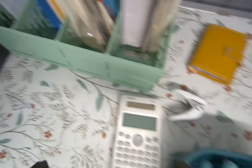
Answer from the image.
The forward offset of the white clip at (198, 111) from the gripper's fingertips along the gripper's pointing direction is 12 centimetres.
